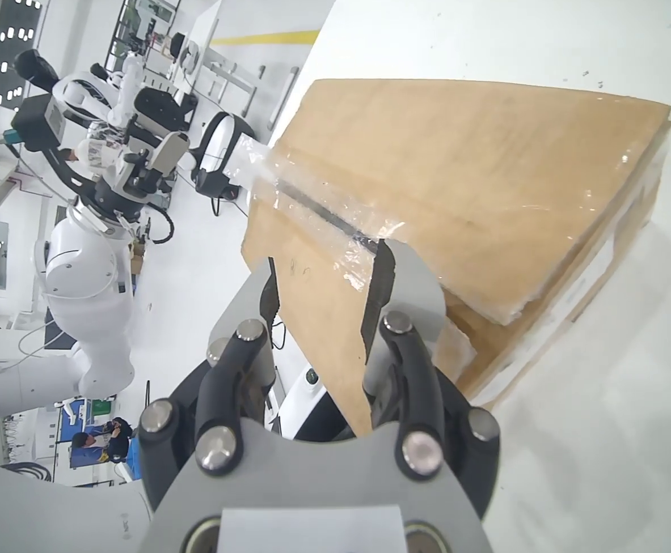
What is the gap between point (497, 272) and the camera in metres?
0.132

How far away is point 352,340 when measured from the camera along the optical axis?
0.668 ft

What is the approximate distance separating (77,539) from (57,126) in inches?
20.13

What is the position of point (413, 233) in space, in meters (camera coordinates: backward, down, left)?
(-0.173, -0.027, -0.048)

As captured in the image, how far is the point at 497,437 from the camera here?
0.066 metres

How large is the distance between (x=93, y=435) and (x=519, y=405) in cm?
468.8

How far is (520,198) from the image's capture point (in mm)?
131

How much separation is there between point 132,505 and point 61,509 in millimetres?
98

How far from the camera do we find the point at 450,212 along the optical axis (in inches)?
6.18

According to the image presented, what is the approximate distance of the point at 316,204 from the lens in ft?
0.830

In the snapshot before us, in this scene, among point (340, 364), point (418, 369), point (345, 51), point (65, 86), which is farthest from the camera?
point (65, 86)

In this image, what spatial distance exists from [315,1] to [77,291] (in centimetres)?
258.5

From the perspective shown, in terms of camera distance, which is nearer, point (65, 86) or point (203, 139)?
point (65, 86)

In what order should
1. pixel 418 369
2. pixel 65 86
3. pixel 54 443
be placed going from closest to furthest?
1. pixel 418 369
2. pixel 65 86
3. pixel 54 443

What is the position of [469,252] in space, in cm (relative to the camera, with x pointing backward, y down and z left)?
(-14.3, -1.2, -7.0)

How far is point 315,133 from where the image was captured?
277 millimetres

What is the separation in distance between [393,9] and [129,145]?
0.496 meters

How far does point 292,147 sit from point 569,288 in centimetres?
28.8

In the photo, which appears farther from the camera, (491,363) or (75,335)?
(75,335)

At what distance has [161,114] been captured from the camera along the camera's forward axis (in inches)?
12.68

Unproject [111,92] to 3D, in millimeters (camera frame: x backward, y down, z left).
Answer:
(-1504, -1146, 1398)

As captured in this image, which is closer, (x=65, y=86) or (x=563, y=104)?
(x=563, y=104)

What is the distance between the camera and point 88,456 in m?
3.209
